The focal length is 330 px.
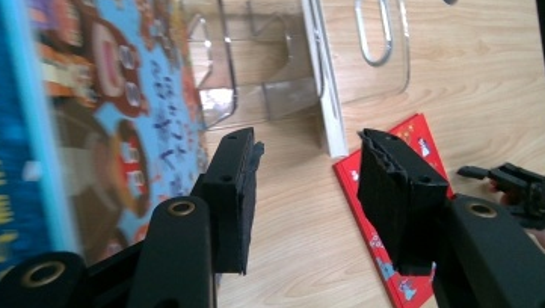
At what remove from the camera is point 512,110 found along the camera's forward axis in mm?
592

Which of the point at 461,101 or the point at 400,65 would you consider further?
the point at 461,101

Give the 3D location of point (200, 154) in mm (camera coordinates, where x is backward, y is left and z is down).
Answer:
(-307, 68, 1)

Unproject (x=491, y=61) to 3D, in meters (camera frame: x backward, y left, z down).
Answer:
(-0.573, -0.390, -0.165)

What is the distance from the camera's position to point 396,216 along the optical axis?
0.085 meters

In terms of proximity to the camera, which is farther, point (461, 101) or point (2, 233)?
point (461, 101)

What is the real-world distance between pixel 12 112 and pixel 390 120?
0.456 meters

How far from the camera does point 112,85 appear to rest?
138 mm

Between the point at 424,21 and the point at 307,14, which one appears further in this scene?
the point at 424,21

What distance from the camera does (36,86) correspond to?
0.297 ft

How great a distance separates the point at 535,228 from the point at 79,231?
0.550m

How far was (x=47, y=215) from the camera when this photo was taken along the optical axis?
88 mm

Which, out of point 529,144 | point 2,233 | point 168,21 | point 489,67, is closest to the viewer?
point 2,233

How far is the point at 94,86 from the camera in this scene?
0.399 ft

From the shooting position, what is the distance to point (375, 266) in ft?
1.475

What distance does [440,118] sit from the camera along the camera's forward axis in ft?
1.687

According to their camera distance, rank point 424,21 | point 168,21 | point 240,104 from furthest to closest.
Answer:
point 424,21
point 240,104
point 168,21

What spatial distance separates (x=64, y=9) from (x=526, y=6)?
797mm

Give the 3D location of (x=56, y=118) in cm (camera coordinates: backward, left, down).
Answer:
(-9.6, 6.3, -1.0)

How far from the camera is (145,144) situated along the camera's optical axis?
0.167 m

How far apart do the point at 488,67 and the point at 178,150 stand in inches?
22.85

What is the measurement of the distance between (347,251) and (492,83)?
1.350 ft

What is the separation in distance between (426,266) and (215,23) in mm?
245
